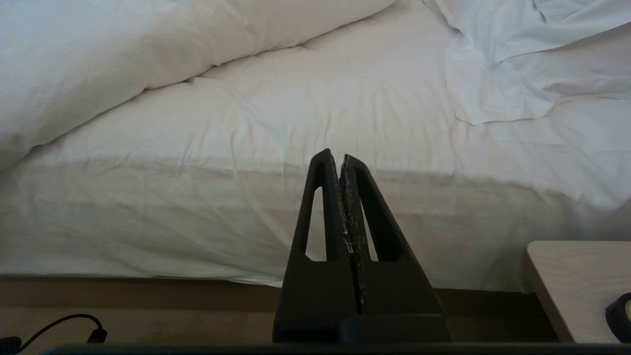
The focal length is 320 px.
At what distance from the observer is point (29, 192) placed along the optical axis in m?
0.417

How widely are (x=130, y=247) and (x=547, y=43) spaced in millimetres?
635

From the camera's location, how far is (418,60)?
508 mm

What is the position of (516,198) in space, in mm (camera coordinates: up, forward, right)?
(-21, 385, 242)

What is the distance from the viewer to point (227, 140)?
40.0 centimetres

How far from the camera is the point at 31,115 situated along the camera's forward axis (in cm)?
36.9

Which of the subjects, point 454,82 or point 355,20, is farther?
point 355,20

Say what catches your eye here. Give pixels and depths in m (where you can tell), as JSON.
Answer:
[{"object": "bed", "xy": [148, 289]}, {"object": "pale wooden nightstand", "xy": [572, 286], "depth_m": 0.324}, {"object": "black cable", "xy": [97, 336]}]

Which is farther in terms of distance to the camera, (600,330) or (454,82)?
(454,82)

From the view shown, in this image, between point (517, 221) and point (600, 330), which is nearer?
point (600, 330)

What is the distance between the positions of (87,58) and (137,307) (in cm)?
66.1

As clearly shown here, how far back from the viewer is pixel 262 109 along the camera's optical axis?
427mm

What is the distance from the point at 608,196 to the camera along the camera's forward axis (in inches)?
14.75

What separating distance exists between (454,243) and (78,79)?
20.26 inches

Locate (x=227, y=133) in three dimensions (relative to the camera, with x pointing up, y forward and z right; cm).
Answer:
(6.0, 40.5, -11.3)

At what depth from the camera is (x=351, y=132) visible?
393 millimetres

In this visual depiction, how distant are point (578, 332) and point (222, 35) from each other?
541 millimetres

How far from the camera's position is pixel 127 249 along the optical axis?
47.6cm
